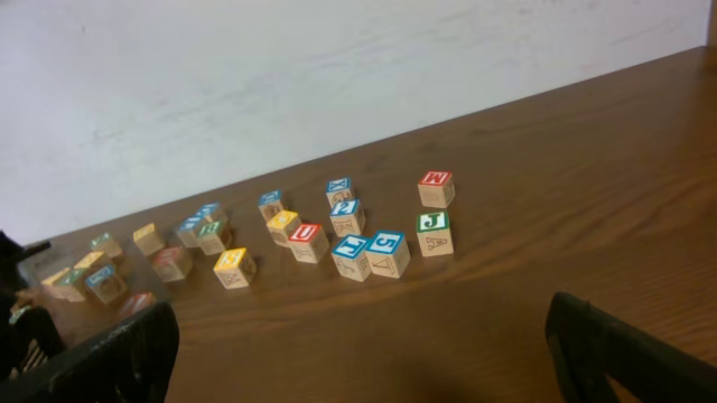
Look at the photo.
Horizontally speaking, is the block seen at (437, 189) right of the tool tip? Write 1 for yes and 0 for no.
1
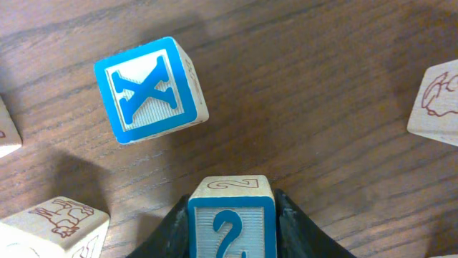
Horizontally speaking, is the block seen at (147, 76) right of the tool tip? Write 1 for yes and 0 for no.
0
